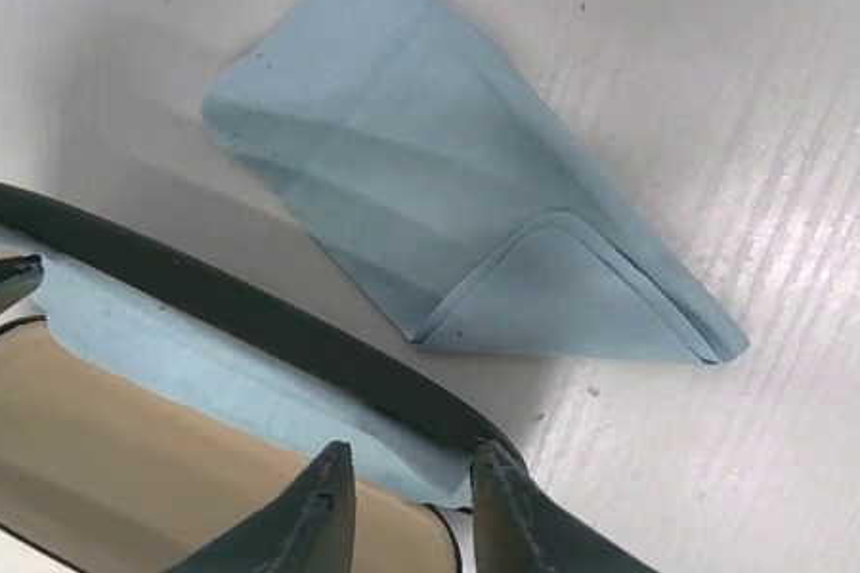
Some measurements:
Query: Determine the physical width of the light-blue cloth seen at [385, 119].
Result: 66 mm
